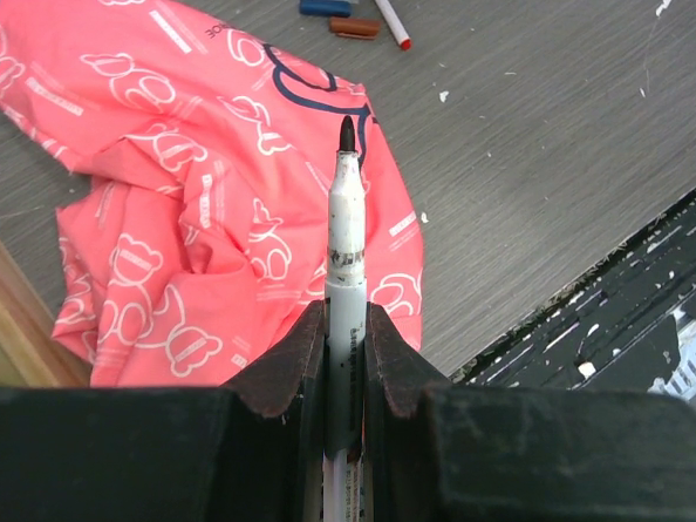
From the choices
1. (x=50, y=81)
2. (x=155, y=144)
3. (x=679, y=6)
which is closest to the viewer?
(x=155, y=144)

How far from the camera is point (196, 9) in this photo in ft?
1.167

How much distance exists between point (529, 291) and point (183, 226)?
0.274 m

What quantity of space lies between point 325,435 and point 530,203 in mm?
328

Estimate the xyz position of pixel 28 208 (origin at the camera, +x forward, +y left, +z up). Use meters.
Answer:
(0.345, 0.242, 0.040)

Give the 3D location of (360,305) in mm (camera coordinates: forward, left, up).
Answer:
(107, -3, -10)

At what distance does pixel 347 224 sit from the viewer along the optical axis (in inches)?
3.87

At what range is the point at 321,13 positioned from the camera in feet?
1.237

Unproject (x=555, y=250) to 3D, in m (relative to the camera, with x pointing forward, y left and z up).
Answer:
(0.386, -0.176, 0.009)

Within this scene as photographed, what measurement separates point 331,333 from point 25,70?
32.4cm

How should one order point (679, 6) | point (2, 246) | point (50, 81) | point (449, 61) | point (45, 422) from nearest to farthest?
point (45, 422) < point (50, 81) < point (2, 246) < point (449, 61) < point (679, 6)

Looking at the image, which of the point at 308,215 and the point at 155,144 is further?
the point at 308,215

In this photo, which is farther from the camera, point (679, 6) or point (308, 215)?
point (679, 6)

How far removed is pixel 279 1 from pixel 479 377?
1.149 ft

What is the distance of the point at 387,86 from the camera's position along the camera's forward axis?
383 millimetres

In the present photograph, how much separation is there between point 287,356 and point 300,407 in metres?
0.025

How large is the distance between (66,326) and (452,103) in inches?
13.25

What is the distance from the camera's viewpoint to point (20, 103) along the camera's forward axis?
30.7 cm

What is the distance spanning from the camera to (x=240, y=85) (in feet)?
1.119

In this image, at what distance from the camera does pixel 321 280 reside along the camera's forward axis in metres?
0.328

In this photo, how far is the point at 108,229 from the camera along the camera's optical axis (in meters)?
0.297

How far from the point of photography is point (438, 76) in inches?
15.28

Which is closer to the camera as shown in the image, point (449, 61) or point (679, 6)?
point (449, 61)
